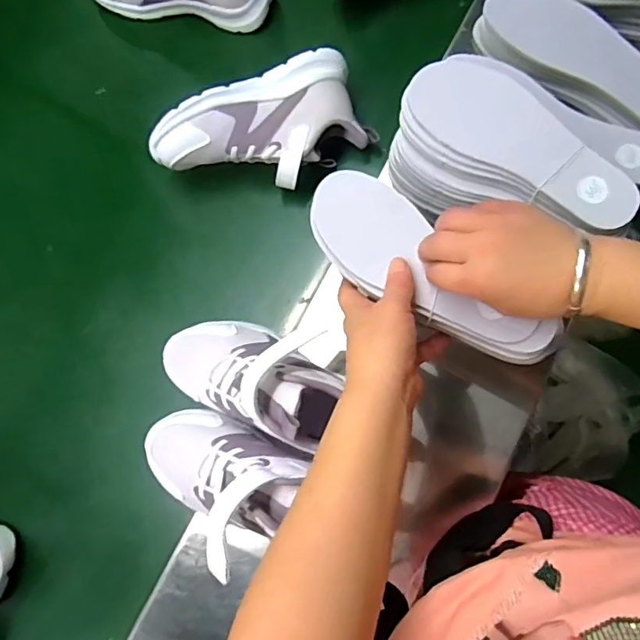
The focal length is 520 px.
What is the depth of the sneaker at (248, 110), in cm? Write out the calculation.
Edge pixels: (148, 151), (347, 74)
Physical span across the view ≈ 21.6 cm
Span in the image = √((347 − 148)² + (151 − 74)²) = 213 px
Distance = focal length × physical span ÷ span in the image = 520 × 21.6 ÷ 213 = 52.7 cm
